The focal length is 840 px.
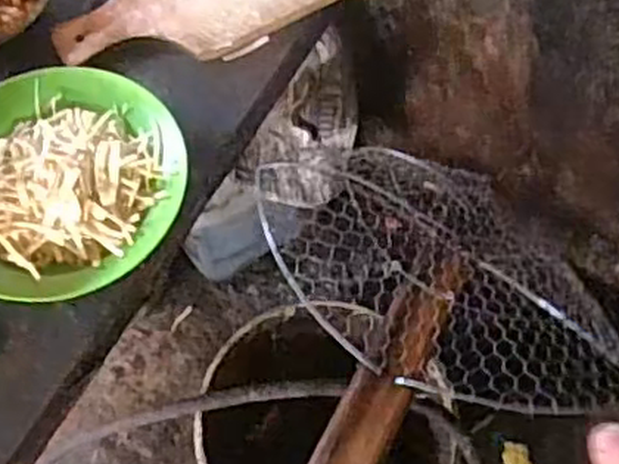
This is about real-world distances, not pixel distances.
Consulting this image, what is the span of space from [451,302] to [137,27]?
41.4 centimetres

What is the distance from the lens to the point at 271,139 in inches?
49.16

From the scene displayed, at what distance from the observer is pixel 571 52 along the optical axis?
1.168m

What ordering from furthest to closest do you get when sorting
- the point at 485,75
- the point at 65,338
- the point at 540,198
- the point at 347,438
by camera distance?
the point at 540,198 → the point at 485,75 → the point at 65,338 → the point at 347,438

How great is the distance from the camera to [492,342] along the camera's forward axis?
58.4cm

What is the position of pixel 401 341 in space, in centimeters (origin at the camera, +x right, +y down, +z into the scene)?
(6.2, 7.4, 57.8)

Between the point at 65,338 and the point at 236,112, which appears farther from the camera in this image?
the point at 236,112

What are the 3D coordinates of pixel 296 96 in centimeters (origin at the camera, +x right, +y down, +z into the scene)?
(-1.8, -18.8, 114.9)

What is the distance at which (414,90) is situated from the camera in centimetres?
140.3

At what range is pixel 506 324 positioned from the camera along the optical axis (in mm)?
595

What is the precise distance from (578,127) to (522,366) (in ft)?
2.657

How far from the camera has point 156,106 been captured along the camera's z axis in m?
0.721

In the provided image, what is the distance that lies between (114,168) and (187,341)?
913mm

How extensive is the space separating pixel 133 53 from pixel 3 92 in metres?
0.128

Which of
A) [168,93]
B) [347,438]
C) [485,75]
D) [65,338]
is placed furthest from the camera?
[485,75]

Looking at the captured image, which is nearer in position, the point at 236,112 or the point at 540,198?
the point at 236,112

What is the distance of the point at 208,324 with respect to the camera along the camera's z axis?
157.0cm

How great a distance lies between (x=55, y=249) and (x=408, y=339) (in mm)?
292

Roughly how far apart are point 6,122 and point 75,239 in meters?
0.149

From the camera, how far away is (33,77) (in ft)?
2.416

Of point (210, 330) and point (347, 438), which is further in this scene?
point (210, 330)

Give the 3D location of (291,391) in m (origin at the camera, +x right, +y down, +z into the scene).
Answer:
(-0.023, 0.187, 0.995)

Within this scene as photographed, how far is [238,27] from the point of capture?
784 mm
